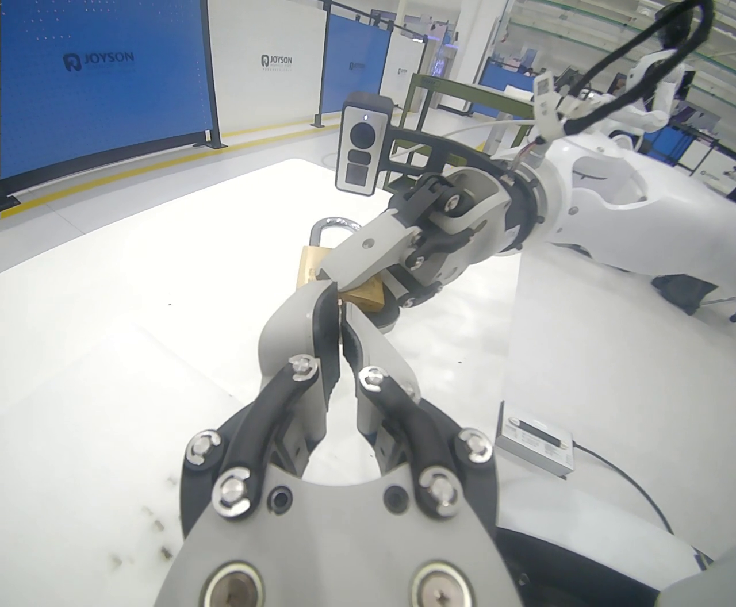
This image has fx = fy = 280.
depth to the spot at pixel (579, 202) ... 20.0 centimeters
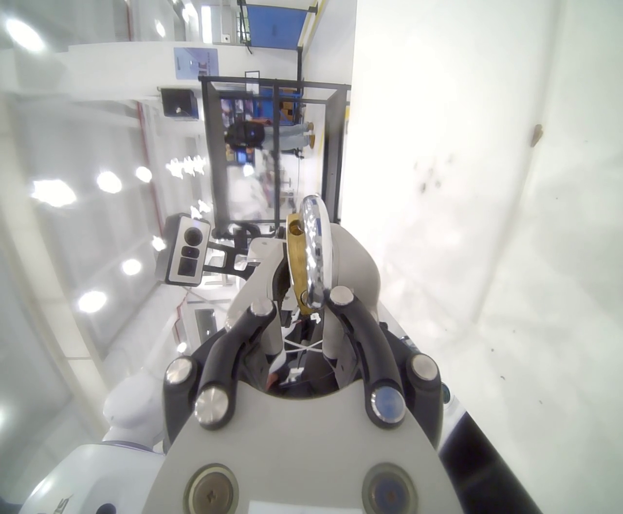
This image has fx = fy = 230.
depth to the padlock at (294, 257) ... 10.3 centimeters
